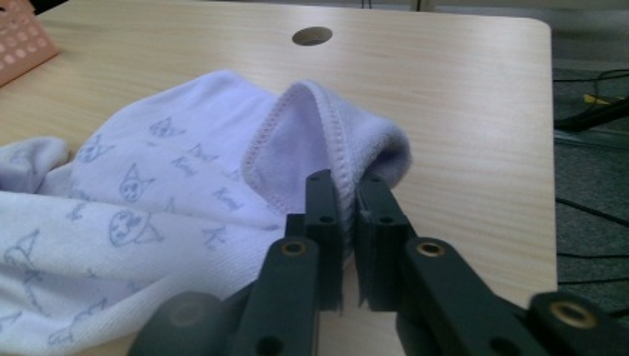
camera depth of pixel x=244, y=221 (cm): 19.3
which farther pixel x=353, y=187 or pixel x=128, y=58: pixel x=128, y=58
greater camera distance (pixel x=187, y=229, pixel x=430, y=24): pixel x=430, y=24
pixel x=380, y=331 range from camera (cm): 16.4
